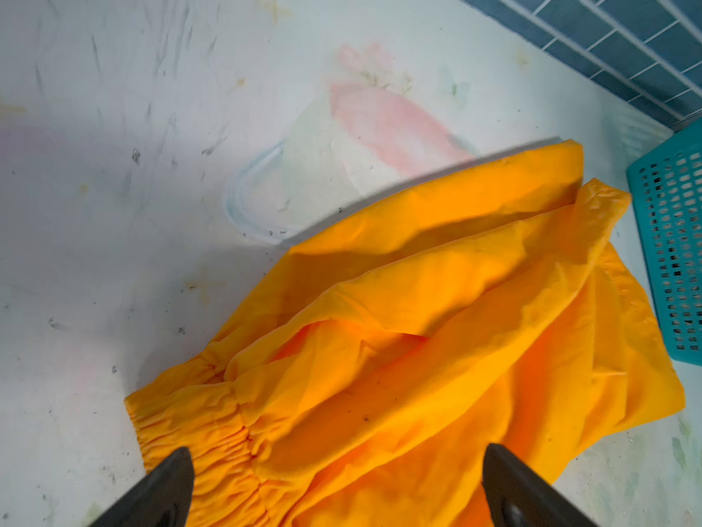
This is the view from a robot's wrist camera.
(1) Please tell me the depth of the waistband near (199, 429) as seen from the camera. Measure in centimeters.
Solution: Estimated at 13 centimeters.
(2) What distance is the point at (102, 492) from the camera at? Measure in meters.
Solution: I'd estimate 0.14 meters.
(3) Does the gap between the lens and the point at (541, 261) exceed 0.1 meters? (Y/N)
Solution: Y.
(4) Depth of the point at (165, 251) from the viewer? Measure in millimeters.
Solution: Estimated at 178 millimeters.
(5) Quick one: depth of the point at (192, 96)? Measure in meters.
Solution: Approximately 0.21 meters.
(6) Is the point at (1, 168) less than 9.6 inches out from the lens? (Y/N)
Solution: Y.
